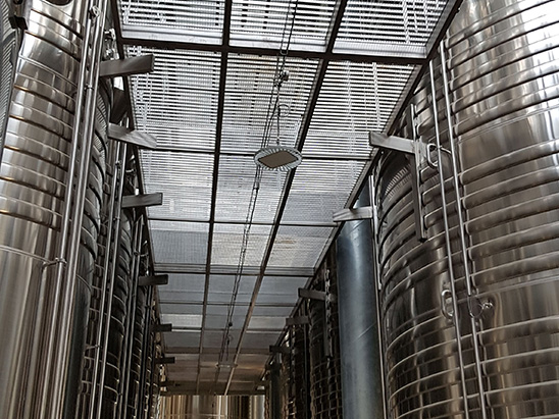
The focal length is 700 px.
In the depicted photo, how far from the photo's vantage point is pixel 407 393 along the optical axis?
6.21m

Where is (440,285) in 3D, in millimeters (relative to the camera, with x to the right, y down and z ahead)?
(1294, 616, 5693)

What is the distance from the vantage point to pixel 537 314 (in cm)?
470

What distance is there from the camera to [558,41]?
5.16m

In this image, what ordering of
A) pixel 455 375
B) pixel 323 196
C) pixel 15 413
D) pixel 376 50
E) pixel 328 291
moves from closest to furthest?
pixel 15 413, pixel 455 375, pixel 376 50, pixel 323 196, pixel 328 291

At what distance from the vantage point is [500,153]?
5.25 metres

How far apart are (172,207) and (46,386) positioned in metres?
6.02

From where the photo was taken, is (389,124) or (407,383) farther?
(389,124)

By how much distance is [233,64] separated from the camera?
682 cm

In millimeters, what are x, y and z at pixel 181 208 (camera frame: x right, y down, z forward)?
(-1413, -15, 10098)

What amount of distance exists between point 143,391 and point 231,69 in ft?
21.5

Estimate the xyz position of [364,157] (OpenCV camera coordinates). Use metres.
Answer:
(1.03, -0.63, 8.54)

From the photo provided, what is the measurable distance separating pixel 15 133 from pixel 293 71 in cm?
307

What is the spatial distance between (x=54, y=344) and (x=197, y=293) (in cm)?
1004

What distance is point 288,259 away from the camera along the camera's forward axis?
12.3 metres

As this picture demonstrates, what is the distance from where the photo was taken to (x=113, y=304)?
7.15 metres

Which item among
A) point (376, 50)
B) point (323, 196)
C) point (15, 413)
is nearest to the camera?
point (15, 413)

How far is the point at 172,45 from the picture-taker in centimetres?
639

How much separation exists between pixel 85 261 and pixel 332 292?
6489mm

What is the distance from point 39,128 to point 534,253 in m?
3.49

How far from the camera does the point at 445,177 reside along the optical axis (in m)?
5.78

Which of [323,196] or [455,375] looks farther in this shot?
[323,196]

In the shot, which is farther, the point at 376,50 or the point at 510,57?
the point at 376,50
